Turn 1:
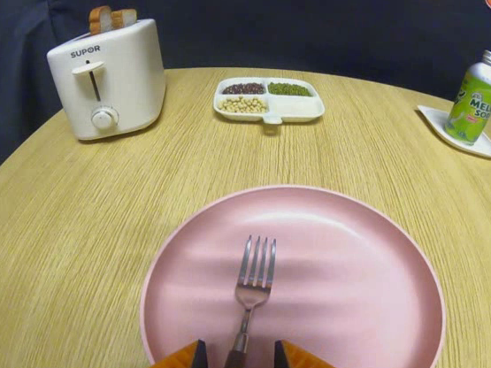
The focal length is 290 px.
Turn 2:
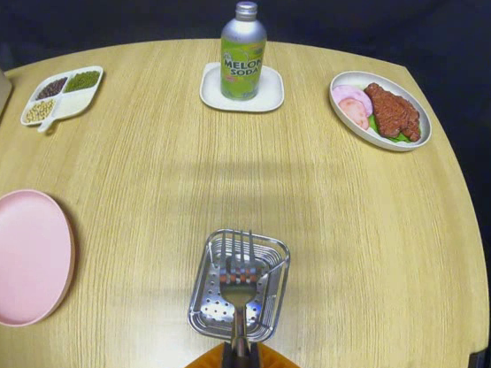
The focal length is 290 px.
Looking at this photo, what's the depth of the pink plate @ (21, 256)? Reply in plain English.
The camera is 296 mm from the pink plate @ (21, 256).
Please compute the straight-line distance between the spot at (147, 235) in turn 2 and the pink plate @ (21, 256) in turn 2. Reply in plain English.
It comes to 192 mm.
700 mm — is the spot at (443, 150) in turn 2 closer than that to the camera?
Yes.
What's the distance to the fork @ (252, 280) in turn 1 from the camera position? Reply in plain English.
Its depth is about 195 mm.
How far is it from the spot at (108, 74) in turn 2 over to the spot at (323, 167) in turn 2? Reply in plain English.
~455 mm
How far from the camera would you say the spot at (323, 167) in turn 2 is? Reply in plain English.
Its depth is about 401 mm.
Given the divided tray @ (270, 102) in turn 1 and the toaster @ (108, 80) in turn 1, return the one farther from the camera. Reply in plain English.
Looks like the divided tray.
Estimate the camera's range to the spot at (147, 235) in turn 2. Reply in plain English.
Somewhere near 333 mm.
